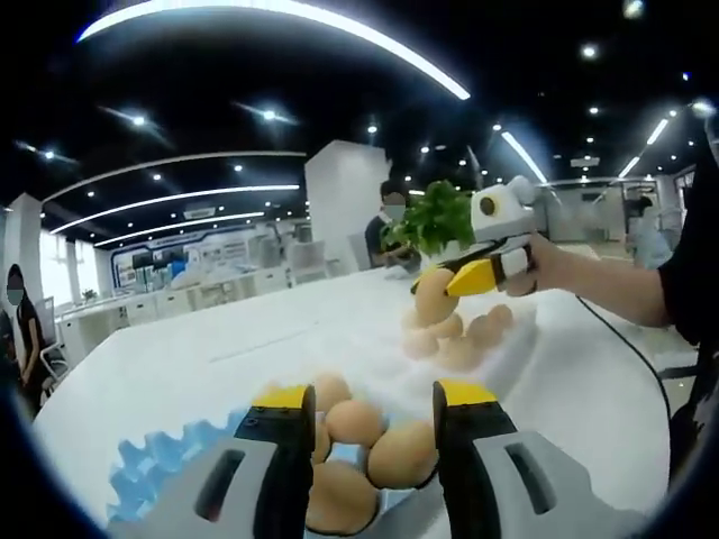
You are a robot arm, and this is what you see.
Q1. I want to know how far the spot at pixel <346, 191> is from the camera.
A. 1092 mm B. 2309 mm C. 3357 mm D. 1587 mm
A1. C.

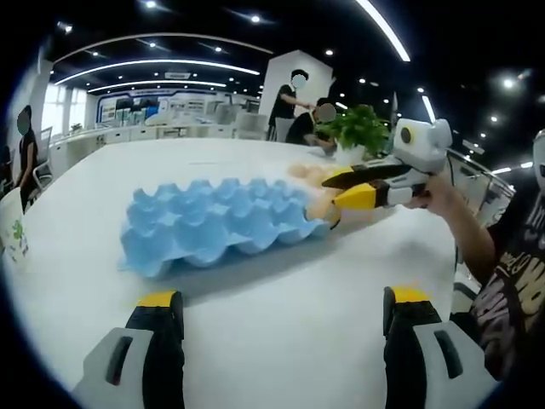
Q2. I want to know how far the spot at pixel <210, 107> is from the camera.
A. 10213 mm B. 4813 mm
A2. B.

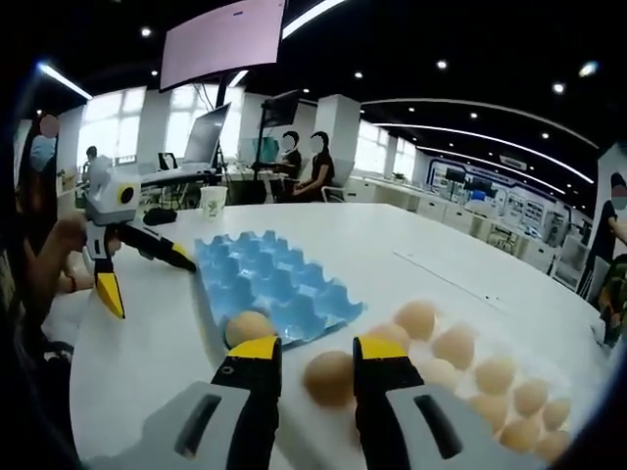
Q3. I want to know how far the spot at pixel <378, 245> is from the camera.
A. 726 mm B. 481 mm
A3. B.

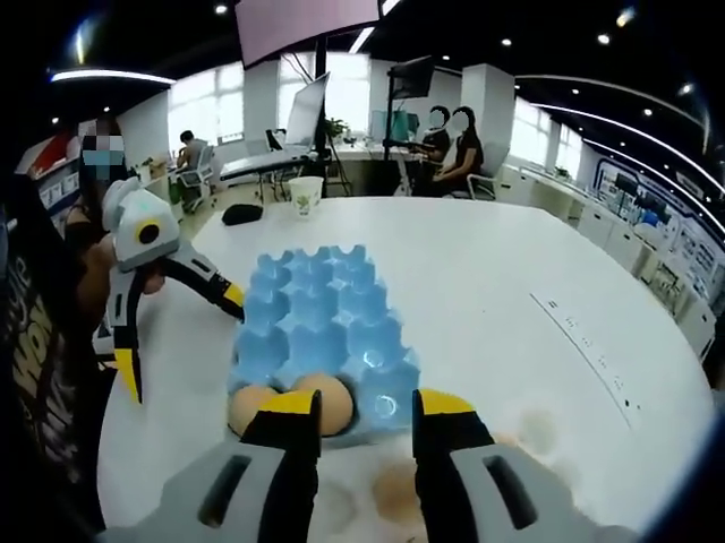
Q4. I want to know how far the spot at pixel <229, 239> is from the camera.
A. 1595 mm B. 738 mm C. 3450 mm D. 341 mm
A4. D.

